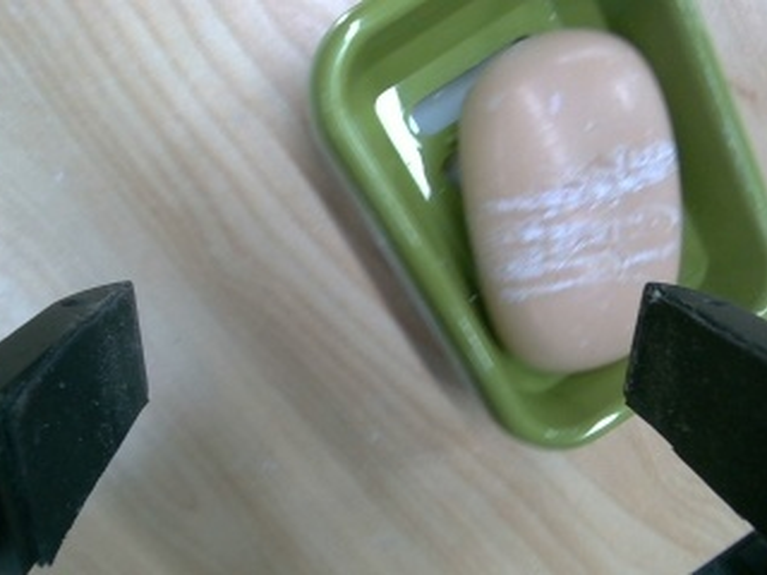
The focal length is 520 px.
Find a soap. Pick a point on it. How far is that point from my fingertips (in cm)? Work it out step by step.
Where the fingertips would meet: pixel (397, 317), depth ≈ 11.2 cm
Soap: pixel (566, 140), depth ≈ 12.7 cm
Ahead = object depth − fingertip depth = 12.7 − 11.2 = 1.5 cm
Right of the fingertips ≈ 4.3 cm
Down from the fingertips ≈ -4.3 cm
Total distance = √(ahead² + right² + down²) = √(1.5² + 4.3² + (-4.3)²) = 6.3 cm
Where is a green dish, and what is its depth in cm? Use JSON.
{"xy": [403, 44], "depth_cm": 13.5}
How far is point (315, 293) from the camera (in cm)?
16.4
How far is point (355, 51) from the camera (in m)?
0.12
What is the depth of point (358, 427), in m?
0.17
